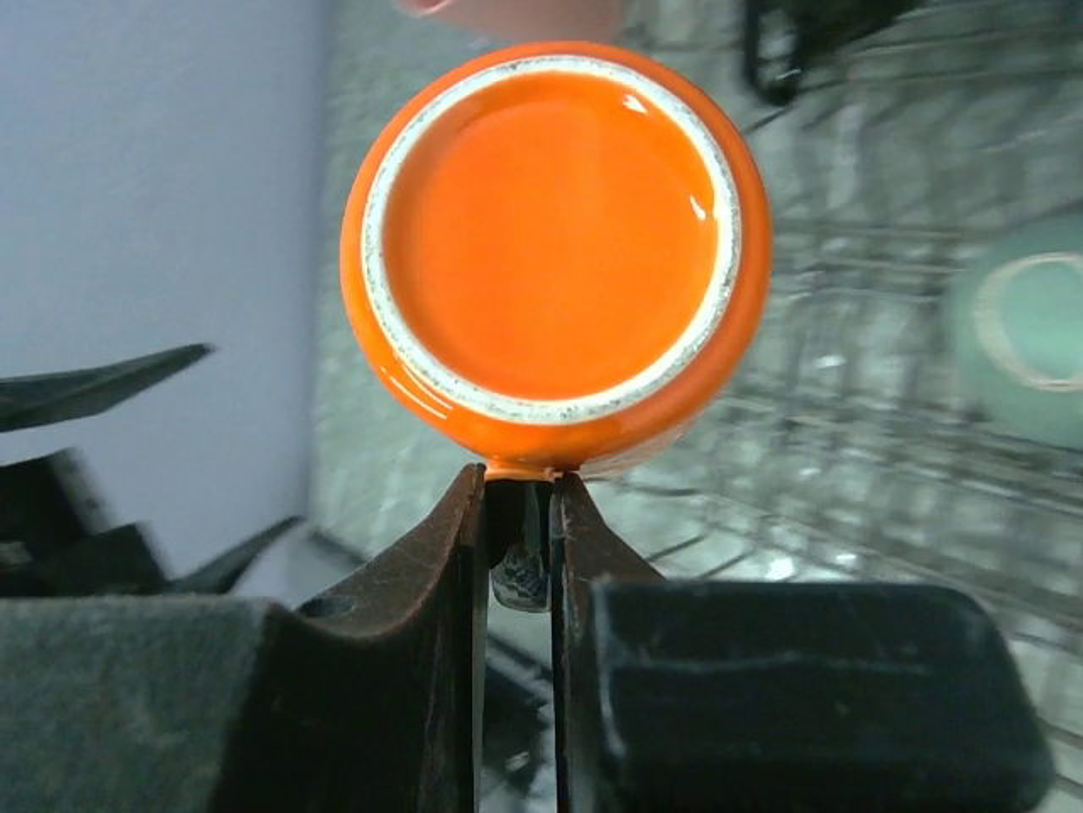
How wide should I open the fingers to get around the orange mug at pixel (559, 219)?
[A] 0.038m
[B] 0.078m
[B]
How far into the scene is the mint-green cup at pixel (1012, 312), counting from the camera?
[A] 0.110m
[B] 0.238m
[B]
